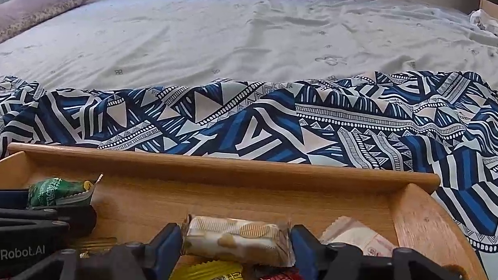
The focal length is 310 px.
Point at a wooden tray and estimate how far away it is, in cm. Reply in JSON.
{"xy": [143, 192], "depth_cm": 21.0}
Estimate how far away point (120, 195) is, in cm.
20.8
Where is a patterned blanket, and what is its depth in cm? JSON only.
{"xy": [481, 142], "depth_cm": 22.3}
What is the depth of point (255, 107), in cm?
29.1
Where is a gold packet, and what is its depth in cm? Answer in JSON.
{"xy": [229, 239], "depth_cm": 15.4}
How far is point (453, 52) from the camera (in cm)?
47.2
